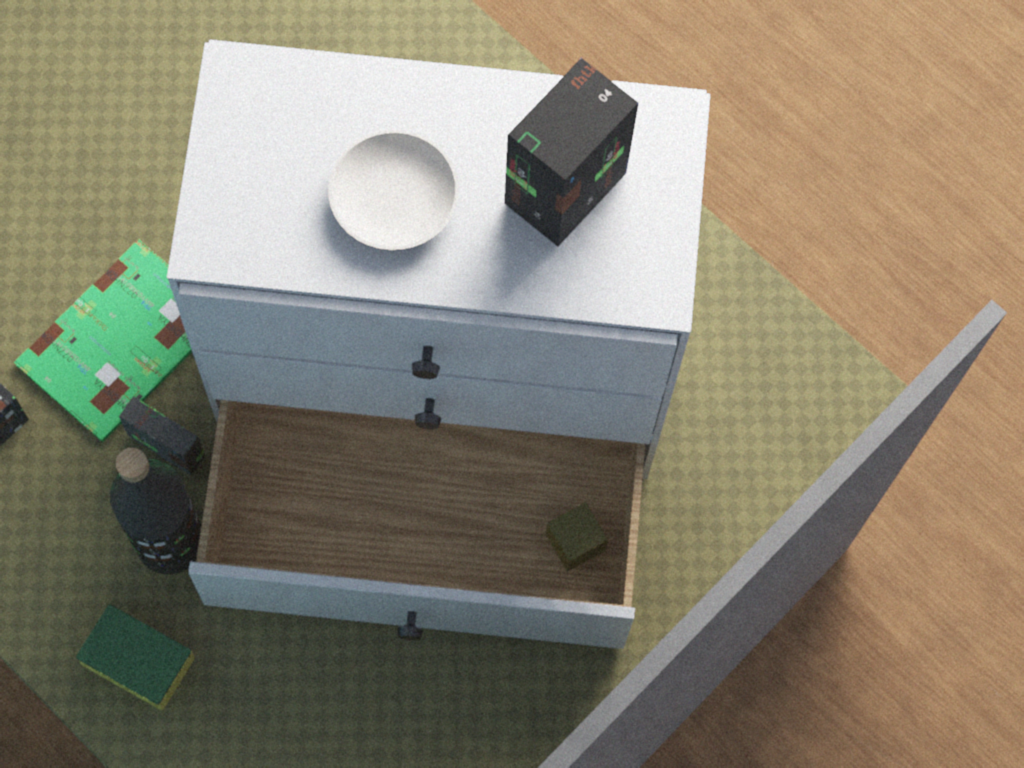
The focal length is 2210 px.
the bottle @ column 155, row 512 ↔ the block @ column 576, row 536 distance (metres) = 0.46
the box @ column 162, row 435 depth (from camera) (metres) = 2.38
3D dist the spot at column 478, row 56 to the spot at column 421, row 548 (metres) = 0.61
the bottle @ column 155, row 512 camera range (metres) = 2.22
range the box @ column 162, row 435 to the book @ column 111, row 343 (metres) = 0.16
